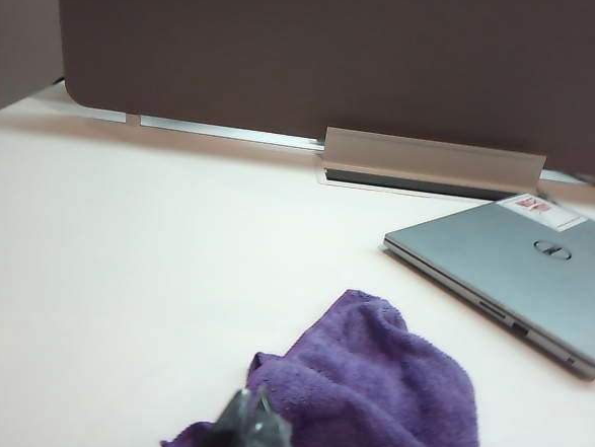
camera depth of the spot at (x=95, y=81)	74 centimeters
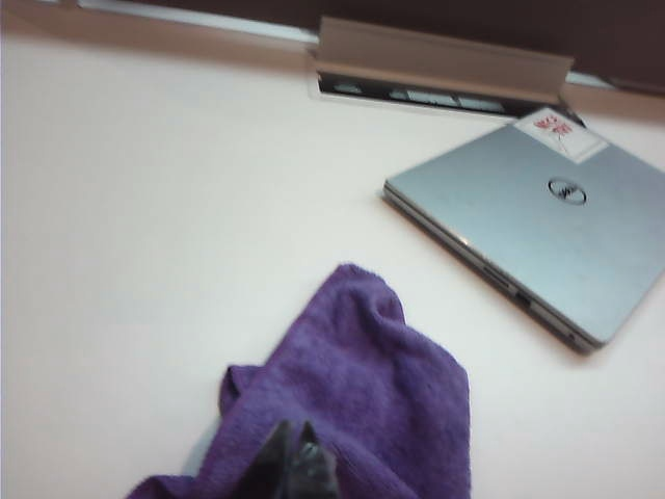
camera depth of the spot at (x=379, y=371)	31 centimeters
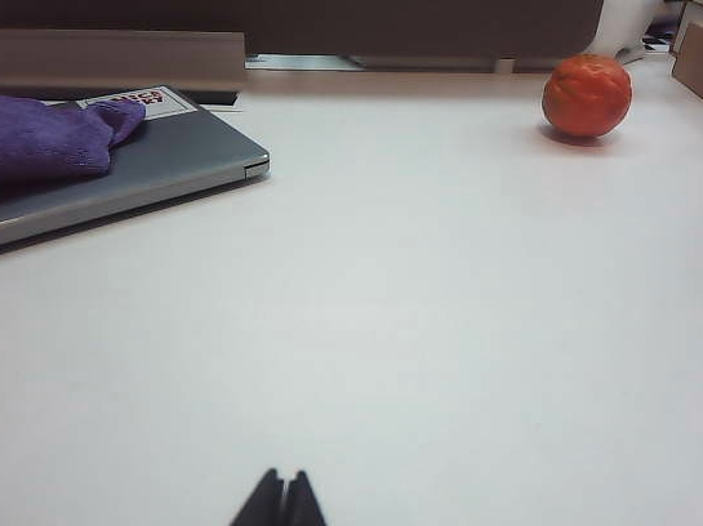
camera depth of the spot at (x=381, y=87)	69 centimeters
